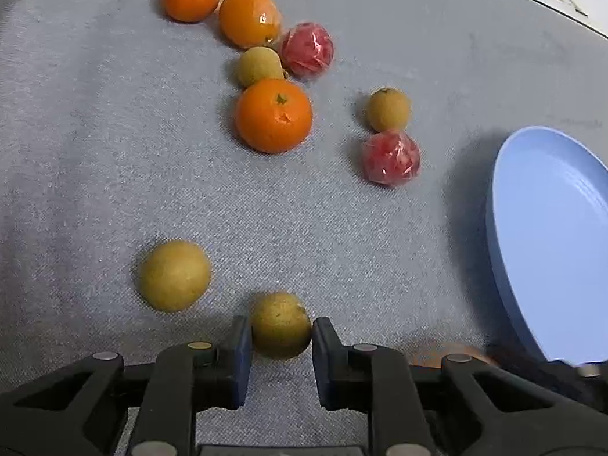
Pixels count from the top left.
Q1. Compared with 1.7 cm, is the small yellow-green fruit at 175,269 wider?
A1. Yes.

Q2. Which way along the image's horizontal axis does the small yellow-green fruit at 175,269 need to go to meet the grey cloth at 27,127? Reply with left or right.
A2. left

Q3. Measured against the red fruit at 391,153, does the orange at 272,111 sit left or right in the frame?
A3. left

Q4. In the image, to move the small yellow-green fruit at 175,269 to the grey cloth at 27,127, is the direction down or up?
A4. up

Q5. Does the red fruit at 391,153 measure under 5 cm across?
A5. Yes.

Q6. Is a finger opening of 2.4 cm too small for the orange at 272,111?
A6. Yes.

